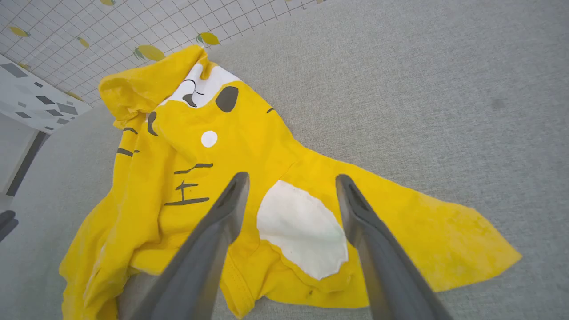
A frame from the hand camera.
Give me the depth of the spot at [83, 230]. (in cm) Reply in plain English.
The distance between the lens and the spot at [83, 230] is 23.5 centimeters.

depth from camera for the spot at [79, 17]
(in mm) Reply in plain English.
From the lens, the spot at [79, 17] is about 731 millimeters away.

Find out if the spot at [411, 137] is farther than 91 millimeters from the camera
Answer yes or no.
Yes.

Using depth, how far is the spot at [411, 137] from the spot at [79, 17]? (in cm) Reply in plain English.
As the crow flies, the spot at [411, 137] to the spot at [79, 17] is 111.1 centimeters.

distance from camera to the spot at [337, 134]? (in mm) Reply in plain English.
The z-distance from the camera to the spot at [337, 134] is 190 millimeters.

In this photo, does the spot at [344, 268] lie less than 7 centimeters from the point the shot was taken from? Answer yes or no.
No.

